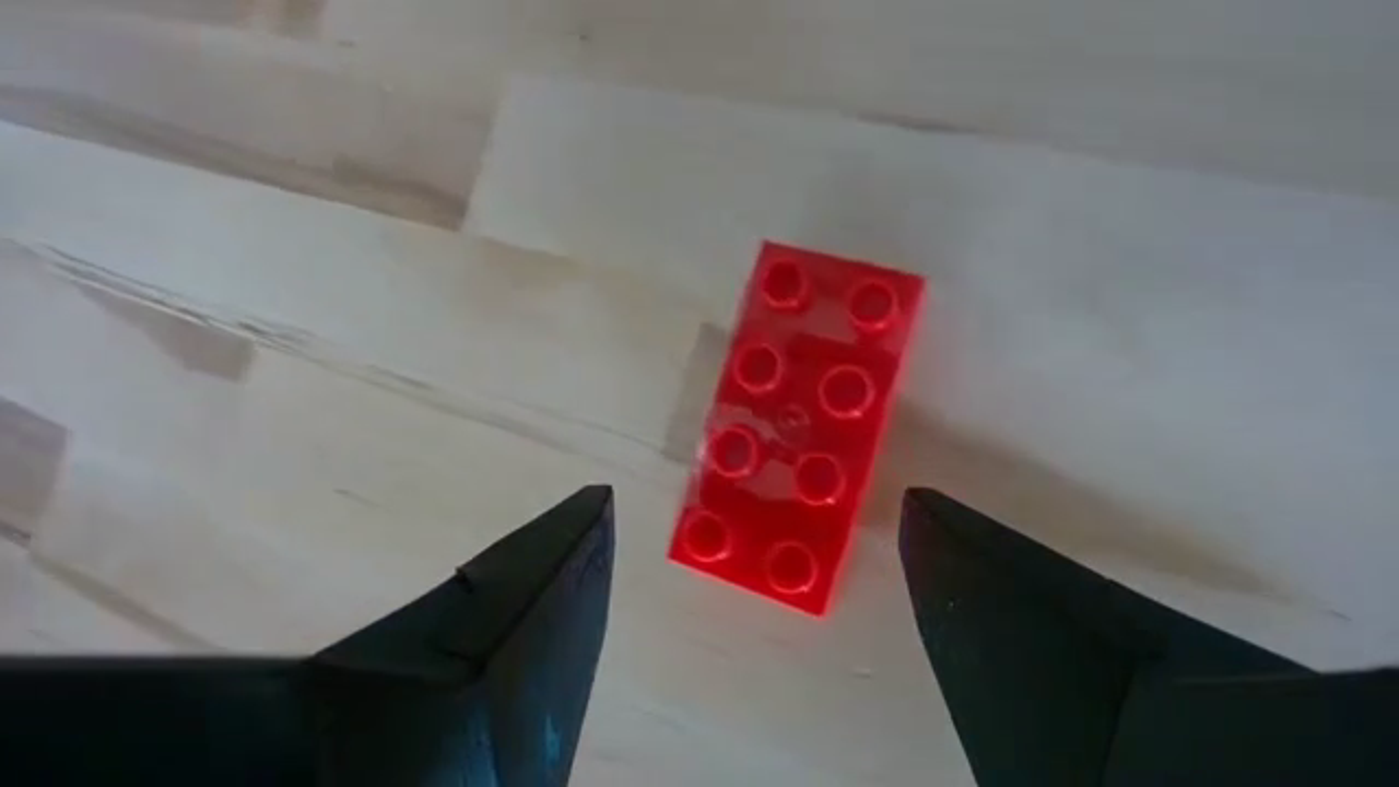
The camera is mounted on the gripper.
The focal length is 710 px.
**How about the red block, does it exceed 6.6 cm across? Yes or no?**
no

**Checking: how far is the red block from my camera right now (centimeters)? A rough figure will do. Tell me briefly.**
In camera coordinates, the red block has a depth of 13 cm.

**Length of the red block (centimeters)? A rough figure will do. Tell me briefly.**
The length of the red block is about 6 cm.

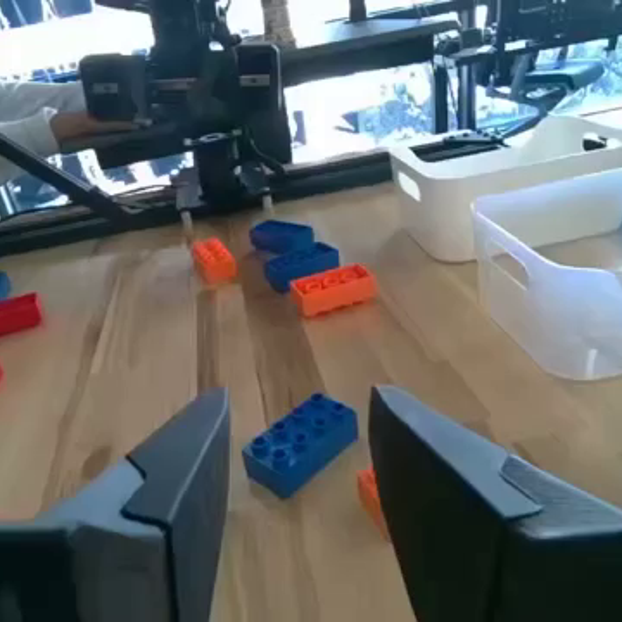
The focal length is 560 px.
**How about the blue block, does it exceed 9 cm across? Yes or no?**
no

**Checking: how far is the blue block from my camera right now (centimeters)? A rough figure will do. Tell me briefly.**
In camera coordinates, the blue block has a depth of 31 cm.

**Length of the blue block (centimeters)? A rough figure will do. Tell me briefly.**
The length of the blue block is about 7 cm.

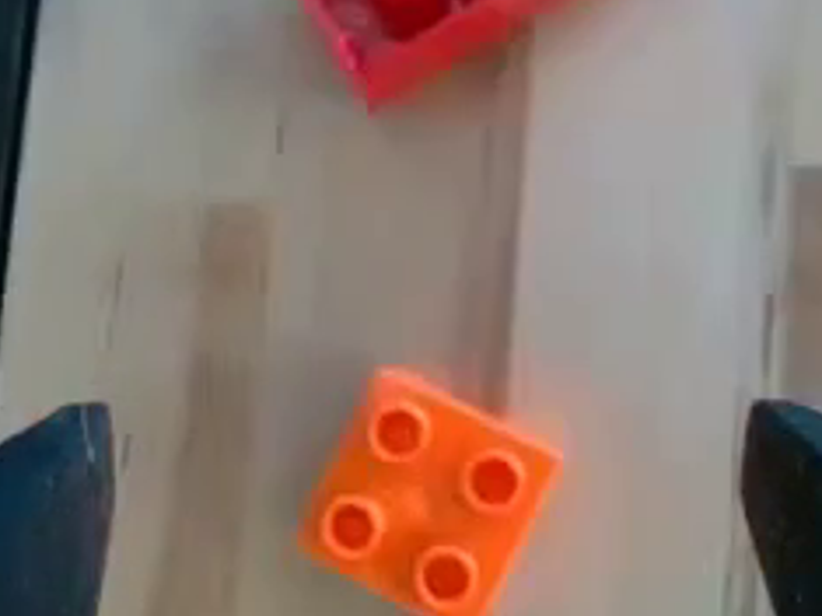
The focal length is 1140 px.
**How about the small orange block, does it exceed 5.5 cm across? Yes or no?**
no

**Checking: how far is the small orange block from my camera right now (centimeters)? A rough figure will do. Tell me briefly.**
In camera coordinates, the small orange block has a depth of 17 cm.

